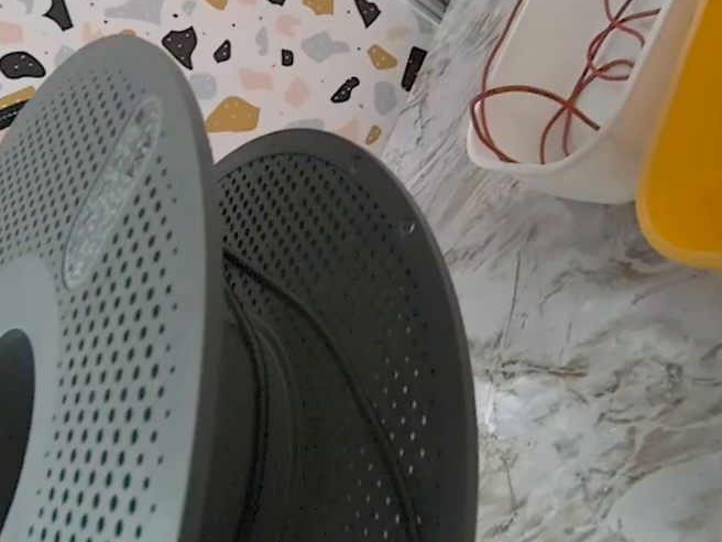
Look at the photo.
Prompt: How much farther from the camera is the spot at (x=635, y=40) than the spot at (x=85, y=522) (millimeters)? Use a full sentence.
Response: Relative to the camera, the spot at (x=635, y=40) is deeper than the spot at (x=85, y=522) by 370 mm.

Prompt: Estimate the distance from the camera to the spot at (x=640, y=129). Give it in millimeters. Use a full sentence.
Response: The distance from the camera to the spot at (x=640, y=129) is 400 mm.

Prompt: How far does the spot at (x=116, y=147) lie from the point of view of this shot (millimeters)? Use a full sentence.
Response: The spot at (x=116, y=147) has a depth from the camera of 165 mm.

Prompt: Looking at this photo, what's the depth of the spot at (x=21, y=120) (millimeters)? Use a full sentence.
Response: The range from the camera to the spot at (x=21, y=120) is 226 mm.

